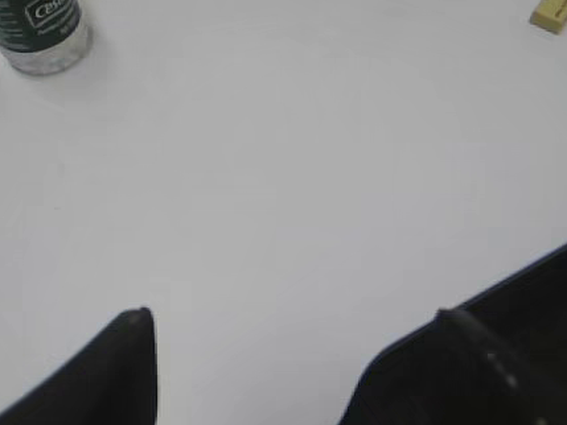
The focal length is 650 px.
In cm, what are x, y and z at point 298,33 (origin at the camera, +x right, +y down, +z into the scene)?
(1.0, -12.3, 44.3)

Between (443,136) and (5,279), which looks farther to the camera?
(443,136)

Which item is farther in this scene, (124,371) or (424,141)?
(424,141)

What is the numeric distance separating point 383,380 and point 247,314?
0.256 feet

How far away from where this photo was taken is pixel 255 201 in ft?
1.243

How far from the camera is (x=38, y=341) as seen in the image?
340 millimetres

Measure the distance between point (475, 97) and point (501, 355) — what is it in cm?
34.2

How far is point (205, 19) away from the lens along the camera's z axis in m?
0.450

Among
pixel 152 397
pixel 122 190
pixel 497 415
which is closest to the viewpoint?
pixel 497 415

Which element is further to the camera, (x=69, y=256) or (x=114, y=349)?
(x=69, y=256)

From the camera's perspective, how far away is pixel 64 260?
36.1 cm

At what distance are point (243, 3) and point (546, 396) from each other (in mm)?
413

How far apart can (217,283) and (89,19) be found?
0.733ft

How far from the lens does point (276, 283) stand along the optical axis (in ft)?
1.163

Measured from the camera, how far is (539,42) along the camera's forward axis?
43.7 cm

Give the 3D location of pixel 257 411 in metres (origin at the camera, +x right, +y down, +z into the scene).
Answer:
(-0.013, 0.097, 0.323)

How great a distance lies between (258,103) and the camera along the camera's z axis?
1.358ft

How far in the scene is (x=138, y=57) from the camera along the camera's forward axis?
433mm

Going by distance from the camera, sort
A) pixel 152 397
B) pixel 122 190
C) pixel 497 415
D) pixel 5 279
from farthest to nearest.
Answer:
pixel 122 190 > pixel 5 279 > pixel 152 397 > pixel 497 415

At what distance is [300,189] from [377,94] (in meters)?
0.087

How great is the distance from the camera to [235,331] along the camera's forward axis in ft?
1.121

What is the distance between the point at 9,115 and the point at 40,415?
368mm

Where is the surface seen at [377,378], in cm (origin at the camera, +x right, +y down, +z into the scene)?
(4.8, 8.5, 34.1)
